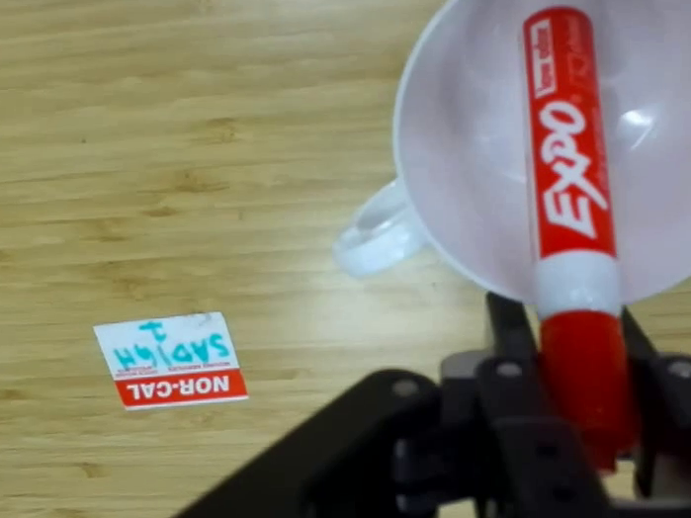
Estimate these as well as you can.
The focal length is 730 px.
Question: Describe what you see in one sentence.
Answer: A black gripper is holding a red and white Expo marker over a white cup on a light wooden surface, with a small red and white NOR-CAL sticker lying nearby.

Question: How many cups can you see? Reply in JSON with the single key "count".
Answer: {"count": 1}

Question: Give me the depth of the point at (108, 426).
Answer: Approximately 12.0 in

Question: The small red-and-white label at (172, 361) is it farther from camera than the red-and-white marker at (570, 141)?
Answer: Yes

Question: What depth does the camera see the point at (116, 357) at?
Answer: Approximately 11.4 in

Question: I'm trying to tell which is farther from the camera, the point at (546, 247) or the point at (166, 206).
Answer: The point at (166, 206)

